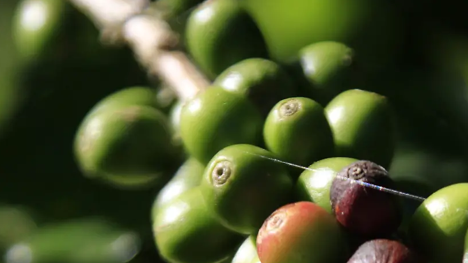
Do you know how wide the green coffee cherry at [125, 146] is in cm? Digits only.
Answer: 1.3
